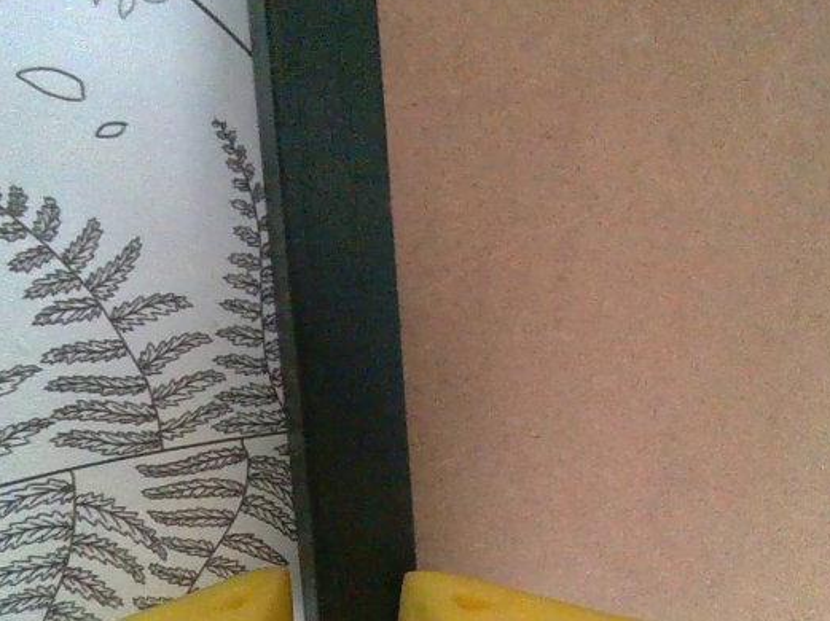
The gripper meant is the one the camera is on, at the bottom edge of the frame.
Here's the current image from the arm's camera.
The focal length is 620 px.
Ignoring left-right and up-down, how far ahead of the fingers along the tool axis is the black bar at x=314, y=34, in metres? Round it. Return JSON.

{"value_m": 0.02}

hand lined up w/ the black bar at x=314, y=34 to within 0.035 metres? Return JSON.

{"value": false}

